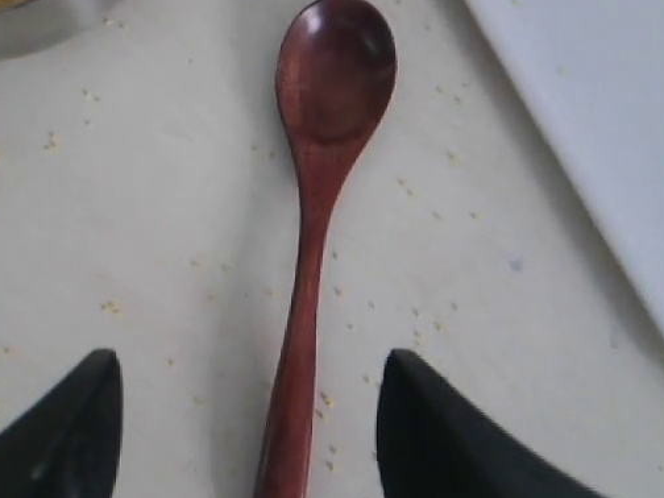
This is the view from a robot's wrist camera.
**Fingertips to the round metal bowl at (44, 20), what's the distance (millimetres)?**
112 mm

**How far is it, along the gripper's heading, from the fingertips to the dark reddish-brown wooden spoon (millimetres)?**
127 mm

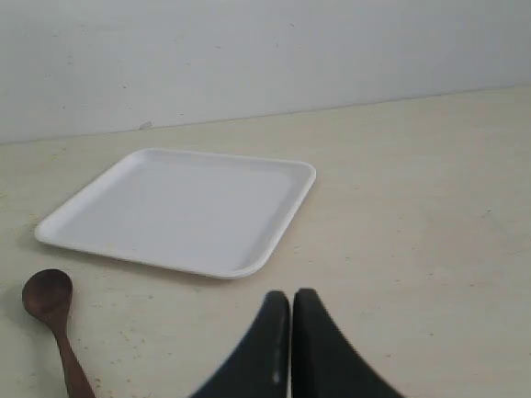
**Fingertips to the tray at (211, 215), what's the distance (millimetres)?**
365 mm

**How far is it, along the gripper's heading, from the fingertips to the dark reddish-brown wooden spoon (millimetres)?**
247 mm

